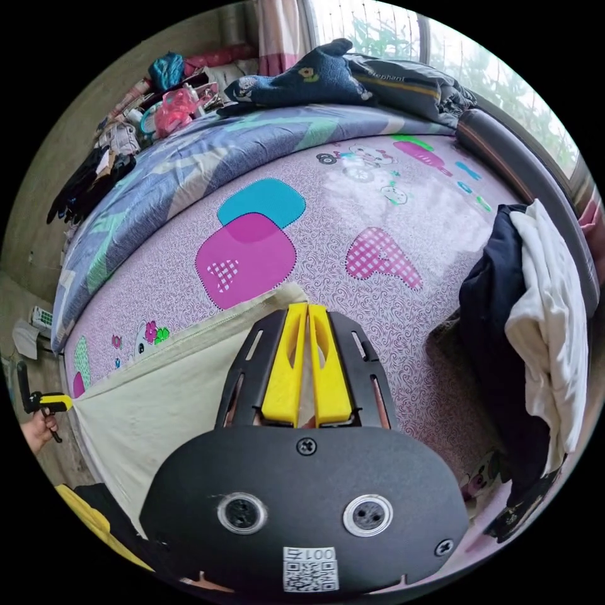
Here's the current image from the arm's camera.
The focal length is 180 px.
- what is distance of the spot at [416, 420] to the camera
I need it in cm.
= 14.4
- closest to cam between the spot at [258, 235] and the spot at [379, 288]?
= spot at [379, 288]
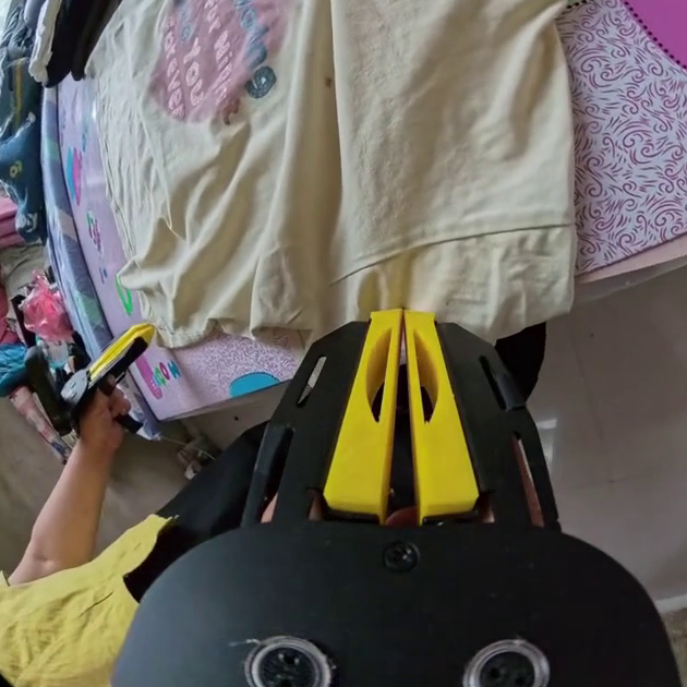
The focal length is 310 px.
- what is distance of the spot at [282, 170] to the camera
I need it in cm.
= 16.8
- closest to cam between the spot at [280, 453] and the spot at [140, 373]?
= spot at [280, 453]
